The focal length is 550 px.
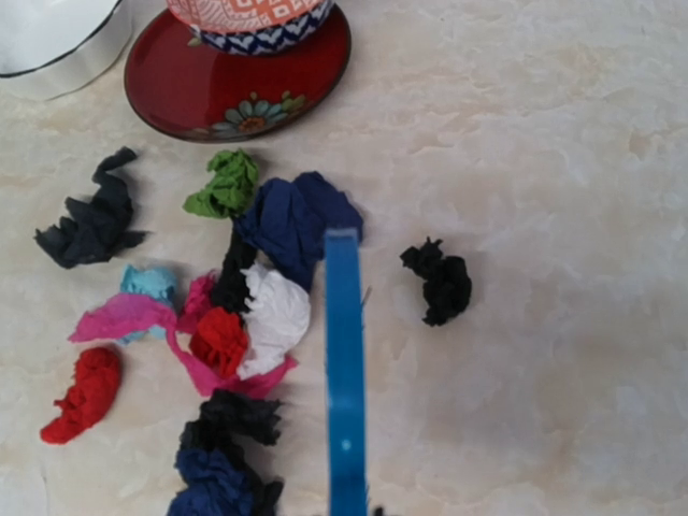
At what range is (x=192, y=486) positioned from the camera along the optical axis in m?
0.228

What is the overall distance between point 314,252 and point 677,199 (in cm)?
22.8

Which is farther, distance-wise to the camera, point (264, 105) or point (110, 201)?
point (264, 105)

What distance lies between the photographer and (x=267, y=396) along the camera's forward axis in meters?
0.278

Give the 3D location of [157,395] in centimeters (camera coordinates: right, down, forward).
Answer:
(-9.7, 7.4, 28.2)

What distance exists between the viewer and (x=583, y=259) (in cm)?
29.7

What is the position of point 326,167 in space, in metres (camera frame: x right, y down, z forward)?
(-0.008, -0.056, 0.335)

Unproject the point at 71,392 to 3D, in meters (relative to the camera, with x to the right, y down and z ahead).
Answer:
(-0.144, 0.073, 0.274)

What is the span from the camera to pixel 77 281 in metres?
0.315

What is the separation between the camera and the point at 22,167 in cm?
35.7

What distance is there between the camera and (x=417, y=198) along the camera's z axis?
321 millimetres

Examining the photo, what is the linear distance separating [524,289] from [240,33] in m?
0.219

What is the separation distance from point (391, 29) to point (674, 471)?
0.336 meters

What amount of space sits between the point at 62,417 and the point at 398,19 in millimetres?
346

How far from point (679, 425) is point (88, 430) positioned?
316mm

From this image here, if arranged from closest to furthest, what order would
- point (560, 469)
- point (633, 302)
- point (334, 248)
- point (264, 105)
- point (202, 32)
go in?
point (334, 248) → point (560, 469) → point (633, 302) → point (202, 32) → point (264, 105)

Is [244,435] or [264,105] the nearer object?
[244,435]

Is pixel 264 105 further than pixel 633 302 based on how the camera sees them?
Yes

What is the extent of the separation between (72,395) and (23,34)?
319 mm

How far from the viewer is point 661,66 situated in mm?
355

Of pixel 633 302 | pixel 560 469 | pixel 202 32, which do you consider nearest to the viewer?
pixel 560 469

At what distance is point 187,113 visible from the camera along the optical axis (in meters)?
0.350

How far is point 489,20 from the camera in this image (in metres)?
0.381
